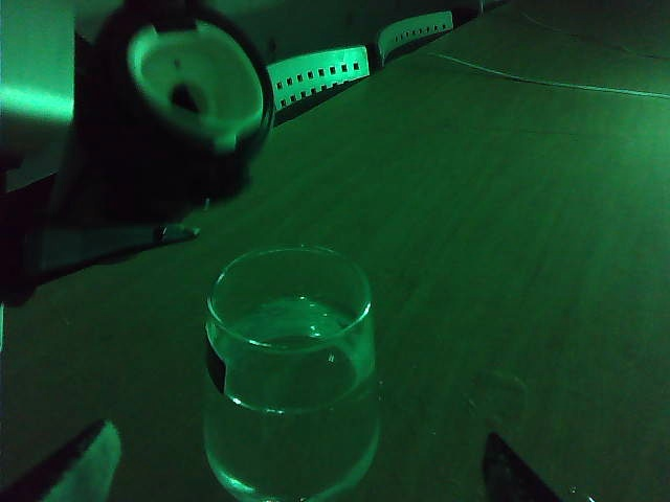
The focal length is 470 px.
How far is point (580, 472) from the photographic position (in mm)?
357

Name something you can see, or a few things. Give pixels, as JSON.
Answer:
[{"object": "stemmed glass", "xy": [292, 355]}]

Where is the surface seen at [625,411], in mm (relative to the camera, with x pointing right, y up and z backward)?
(239, -136, -402)

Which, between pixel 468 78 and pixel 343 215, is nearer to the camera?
pixel 343 215

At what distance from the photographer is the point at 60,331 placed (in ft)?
1.51

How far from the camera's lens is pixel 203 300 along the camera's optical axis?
500 mm

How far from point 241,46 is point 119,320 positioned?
38.4cm

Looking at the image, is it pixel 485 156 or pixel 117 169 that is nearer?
pixel 117 169

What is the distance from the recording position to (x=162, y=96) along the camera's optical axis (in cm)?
15.5

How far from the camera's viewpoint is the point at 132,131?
0.15 meters

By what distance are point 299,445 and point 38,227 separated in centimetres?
12.8

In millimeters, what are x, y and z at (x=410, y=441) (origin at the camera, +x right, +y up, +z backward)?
(55, -151, -374)

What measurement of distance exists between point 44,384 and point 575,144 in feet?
2.82

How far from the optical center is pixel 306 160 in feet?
2.56

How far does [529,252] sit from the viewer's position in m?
0.58

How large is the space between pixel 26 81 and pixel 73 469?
0.11m

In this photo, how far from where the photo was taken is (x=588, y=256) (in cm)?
58.2

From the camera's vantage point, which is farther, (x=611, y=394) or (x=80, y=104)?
(x=611, y=394)
